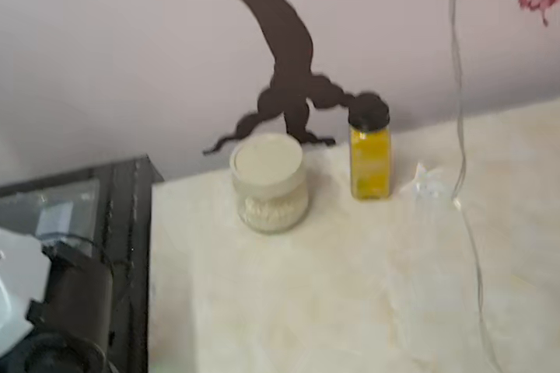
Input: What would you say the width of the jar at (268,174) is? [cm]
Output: about 7.9 centimetres
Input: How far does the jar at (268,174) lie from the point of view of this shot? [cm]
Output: about 56.1 centimetres
